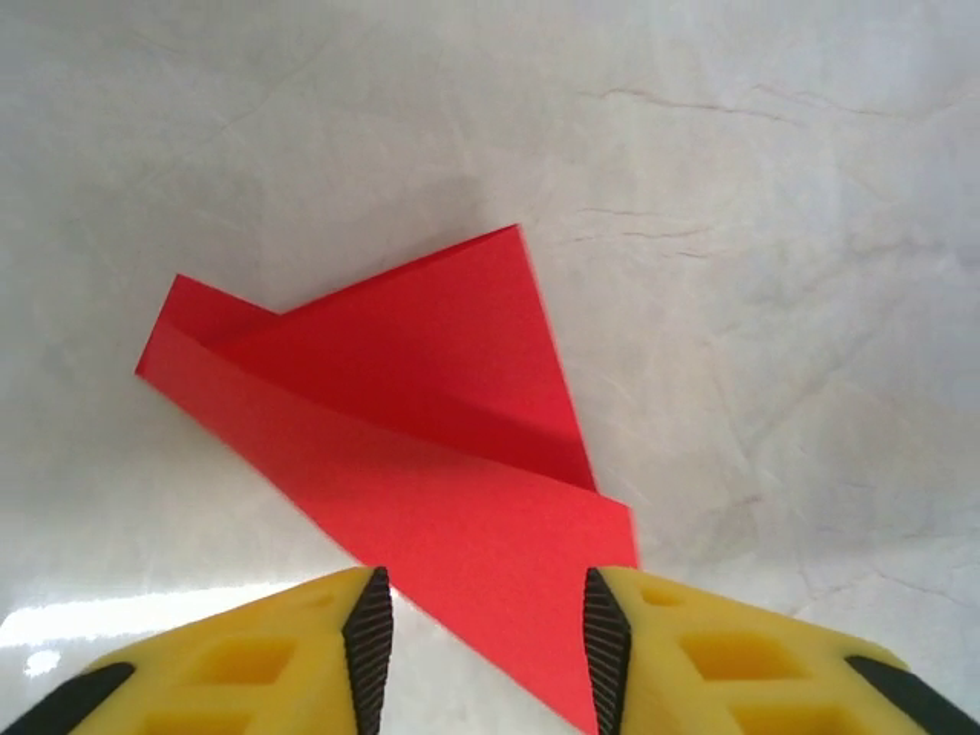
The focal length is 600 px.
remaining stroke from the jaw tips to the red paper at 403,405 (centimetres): 3.8
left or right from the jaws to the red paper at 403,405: left
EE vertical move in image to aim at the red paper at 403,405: up
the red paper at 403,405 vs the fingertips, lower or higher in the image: higher
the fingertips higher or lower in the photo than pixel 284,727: higher
